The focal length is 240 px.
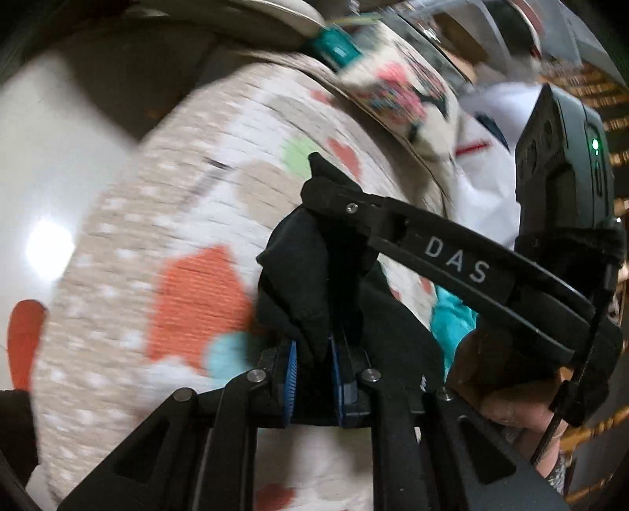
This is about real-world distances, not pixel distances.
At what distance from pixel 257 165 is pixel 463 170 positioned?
0.65 m

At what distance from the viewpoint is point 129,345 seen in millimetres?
113

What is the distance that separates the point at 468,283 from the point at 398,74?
477mm

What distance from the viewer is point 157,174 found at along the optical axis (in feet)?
0.55

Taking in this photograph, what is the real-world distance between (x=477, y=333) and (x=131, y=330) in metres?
0.19

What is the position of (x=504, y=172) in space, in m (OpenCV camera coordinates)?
(0.544, -0.264, 0.494)

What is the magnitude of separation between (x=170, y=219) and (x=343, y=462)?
28.7cm

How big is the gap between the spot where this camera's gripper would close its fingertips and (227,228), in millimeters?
109

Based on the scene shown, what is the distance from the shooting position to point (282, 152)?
25.6 cm

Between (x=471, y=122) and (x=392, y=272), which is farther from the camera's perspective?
(x=471, y=122)

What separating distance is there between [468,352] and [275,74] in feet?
1.42

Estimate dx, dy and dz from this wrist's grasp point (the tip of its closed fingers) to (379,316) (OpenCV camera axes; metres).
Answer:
(0.070, 0.020, 0.114)

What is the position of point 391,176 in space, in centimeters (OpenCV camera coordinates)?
(16.8, -19.1, 48.2)

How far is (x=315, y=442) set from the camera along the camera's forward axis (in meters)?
0.18

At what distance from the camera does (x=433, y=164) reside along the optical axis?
1.455 feet

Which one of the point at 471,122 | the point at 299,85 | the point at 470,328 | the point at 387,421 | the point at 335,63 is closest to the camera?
the point at 387,421

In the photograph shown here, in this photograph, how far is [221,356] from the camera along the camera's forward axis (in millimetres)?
152

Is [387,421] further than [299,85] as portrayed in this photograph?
No

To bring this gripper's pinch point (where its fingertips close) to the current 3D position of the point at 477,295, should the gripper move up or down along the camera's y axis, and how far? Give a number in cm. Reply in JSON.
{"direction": "up", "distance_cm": 2.6}

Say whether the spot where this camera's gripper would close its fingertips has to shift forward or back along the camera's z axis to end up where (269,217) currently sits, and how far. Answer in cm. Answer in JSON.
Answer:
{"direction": "forward", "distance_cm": 8.5}

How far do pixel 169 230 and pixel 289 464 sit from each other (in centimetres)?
21.5

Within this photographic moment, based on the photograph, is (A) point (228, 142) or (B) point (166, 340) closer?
(B) point (166, 340)

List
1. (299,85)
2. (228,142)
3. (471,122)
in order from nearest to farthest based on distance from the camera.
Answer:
(228,142)
(299,85)
(471,122)

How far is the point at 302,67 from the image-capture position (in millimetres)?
344

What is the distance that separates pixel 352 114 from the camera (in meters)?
0.39

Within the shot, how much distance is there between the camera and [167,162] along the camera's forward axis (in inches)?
6.89

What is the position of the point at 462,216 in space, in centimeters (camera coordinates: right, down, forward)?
(43.7, -14.1, 60.6)
